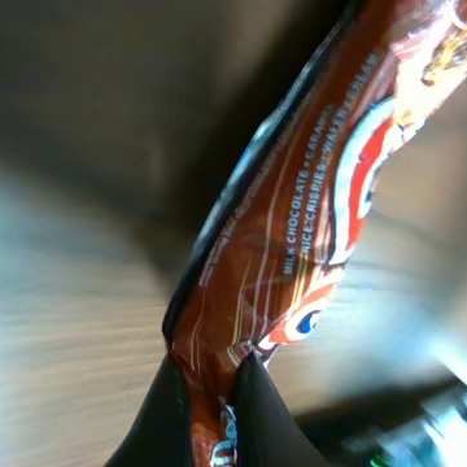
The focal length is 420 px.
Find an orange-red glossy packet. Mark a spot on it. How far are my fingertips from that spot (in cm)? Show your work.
Where the fingertips would meet: pixel (201, 386), depth ≈ 9.5 cm
Orange-red glossy packet: pixel (401, 51), depth ≈ 7.5 cm
Forward = object depth - fingertip depth = 7.5 - 9.5 = -2.0 cm
Right of the fingertips ≈ 3.6 cm
Down from the fingertips ≈ -6.7 cm
Total distance = √(forward² + right² + down²) = √((-2.0)² + 3.6² + (-6.7)²) = 7.9 cm
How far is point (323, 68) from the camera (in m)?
0.079
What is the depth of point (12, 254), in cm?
9.2
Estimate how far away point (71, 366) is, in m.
0.124
